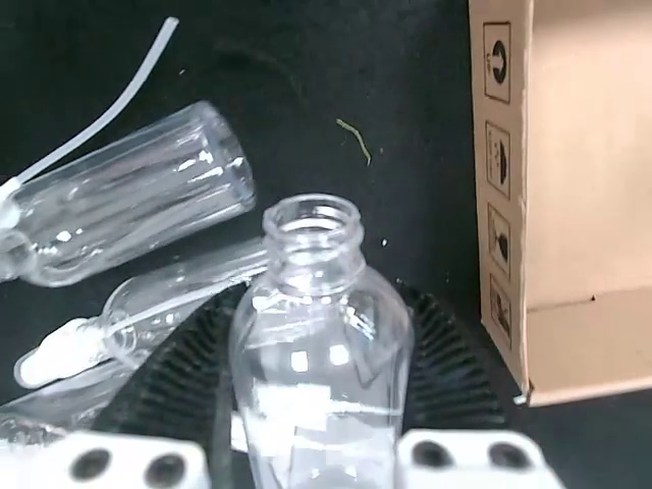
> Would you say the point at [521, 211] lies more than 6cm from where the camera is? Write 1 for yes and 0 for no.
1
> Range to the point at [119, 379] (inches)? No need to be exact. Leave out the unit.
9
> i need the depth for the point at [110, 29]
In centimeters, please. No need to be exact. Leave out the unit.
17
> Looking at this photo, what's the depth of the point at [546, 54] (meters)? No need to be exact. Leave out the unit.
0.18
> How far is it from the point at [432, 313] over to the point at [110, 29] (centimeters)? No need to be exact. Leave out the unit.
15
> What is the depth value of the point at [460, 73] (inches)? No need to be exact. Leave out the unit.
7
